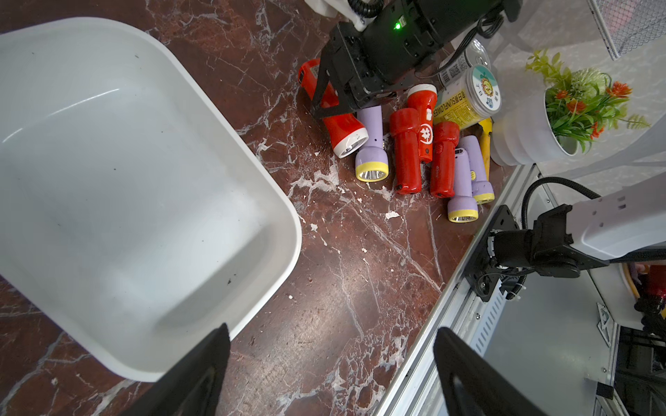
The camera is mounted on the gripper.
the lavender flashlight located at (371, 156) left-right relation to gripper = right
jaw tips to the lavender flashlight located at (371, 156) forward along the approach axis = 0.243 m
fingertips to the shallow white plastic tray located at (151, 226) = 0.216 m
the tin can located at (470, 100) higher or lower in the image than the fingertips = higher
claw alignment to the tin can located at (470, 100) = right 0.228 m, up 0.061 m
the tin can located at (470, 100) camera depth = 0.382 m
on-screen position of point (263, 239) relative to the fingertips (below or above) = above
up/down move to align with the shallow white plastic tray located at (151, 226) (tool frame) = down 0.028 m
